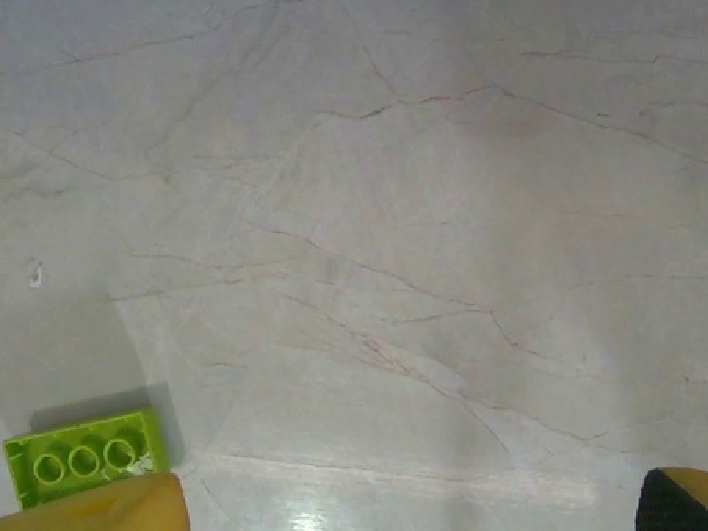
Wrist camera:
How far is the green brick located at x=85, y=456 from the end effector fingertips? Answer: 21.2 centimeters
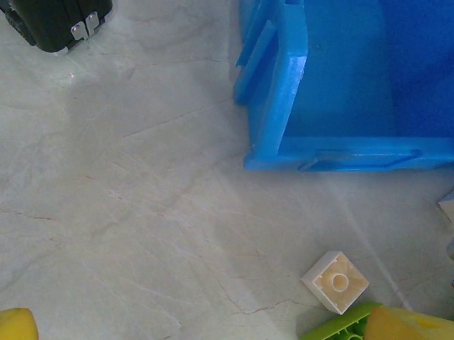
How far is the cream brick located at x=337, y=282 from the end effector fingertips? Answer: 17.5 centimeters
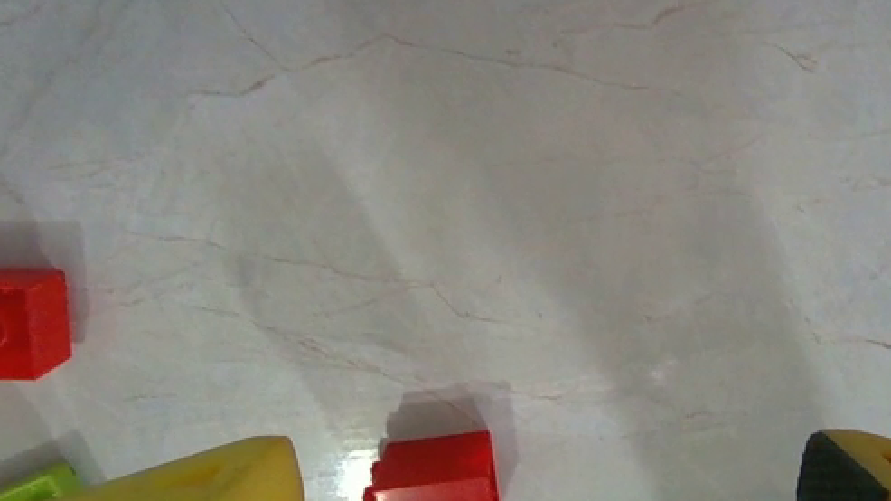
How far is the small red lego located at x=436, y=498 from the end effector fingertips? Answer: 15.6 centimeters
